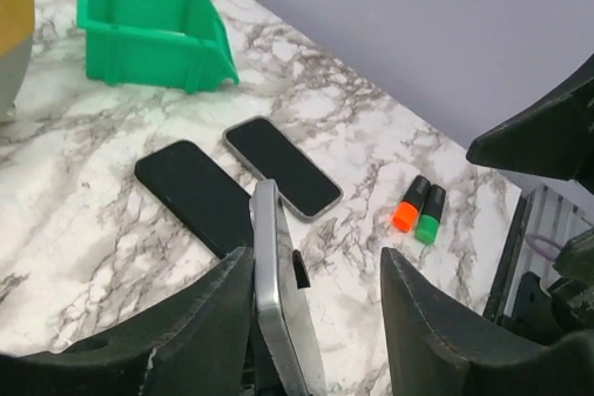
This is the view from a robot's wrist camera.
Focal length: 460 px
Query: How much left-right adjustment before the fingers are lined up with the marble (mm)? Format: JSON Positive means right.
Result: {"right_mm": -227}
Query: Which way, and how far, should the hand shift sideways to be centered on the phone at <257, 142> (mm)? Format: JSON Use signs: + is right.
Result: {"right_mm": -90}
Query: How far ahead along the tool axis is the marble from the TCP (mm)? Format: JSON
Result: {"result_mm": 142}
